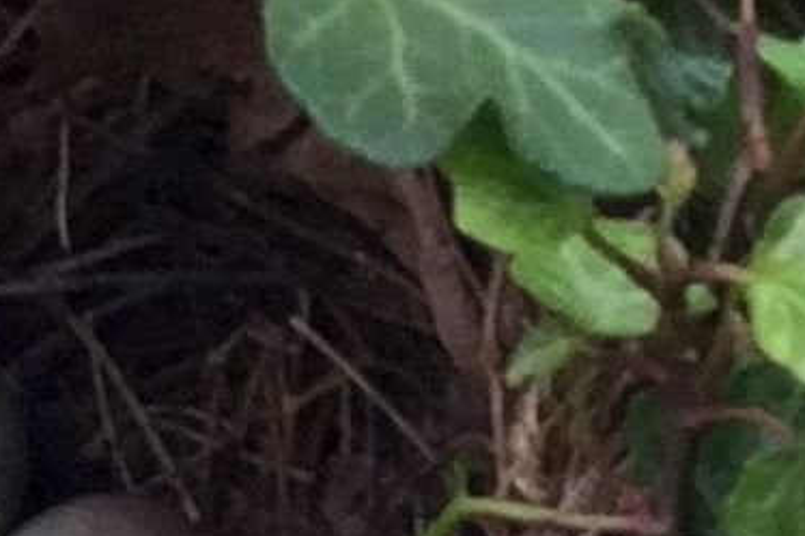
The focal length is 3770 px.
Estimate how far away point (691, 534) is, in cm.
23.3
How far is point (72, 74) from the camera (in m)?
0.285
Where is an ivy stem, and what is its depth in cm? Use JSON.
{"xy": [502, 515], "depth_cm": 24.1}
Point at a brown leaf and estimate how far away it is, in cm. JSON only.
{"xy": [158, 20], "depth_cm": 27.3}
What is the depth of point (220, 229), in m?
0.293
